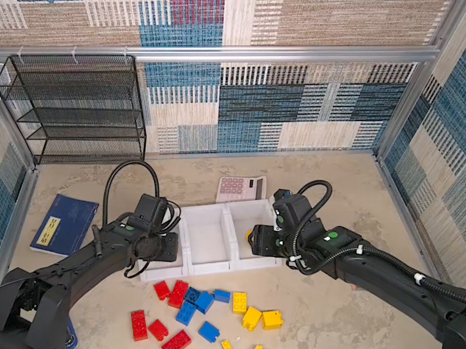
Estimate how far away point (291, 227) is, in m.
0.681
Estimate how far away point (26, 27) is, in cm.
91.1
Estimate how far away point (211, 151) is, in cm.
125.6
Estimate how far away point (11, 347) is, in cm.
45.8
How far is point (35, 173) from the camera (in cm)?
122.1
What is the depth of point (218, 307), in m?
0.899
